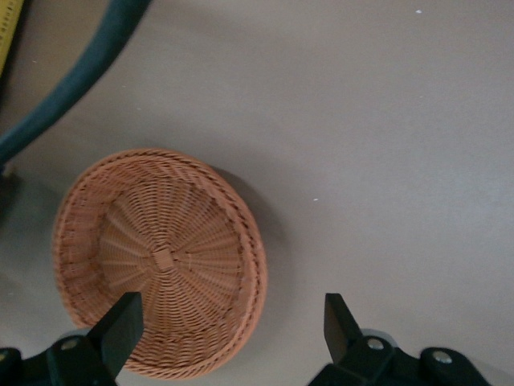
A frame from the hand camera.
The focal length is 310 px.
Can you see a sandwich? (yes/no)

no

How big is the sideways gap from the hand to the basket seen at (161, 257), and which way? (Unit: millimeters)

left: 119

